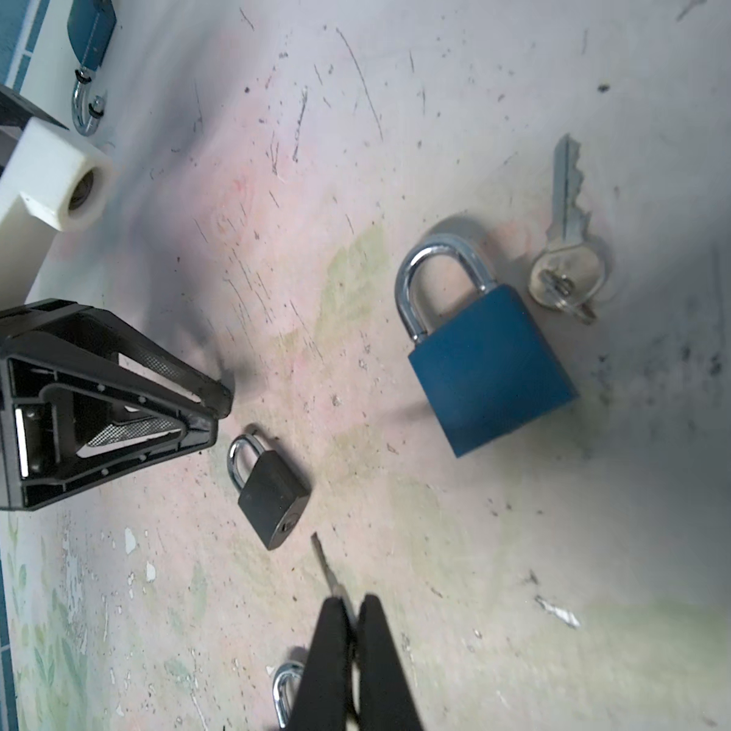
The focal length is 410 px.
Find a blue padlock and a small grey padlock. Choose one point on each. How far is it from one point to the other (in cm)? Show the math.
Blue padlock: pixel (489, 371), depth: about 11.6 cm
Small grey padlock: pixel (273, 493), depth: about 18.2 cm
Gap in the image plane: about 8.7 cm
Depth gap = 18.2 - 11.6 = 6.6 cm
Total distance = sqrt(gap in the image plane^2 + depth gap^2) = sqrt(8.7^2 + 6.6^2) = 10.9 cm
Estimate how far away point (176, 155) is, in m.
0.244
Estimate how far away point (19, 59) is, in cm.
43.2
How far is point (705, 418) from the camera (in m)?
0.098
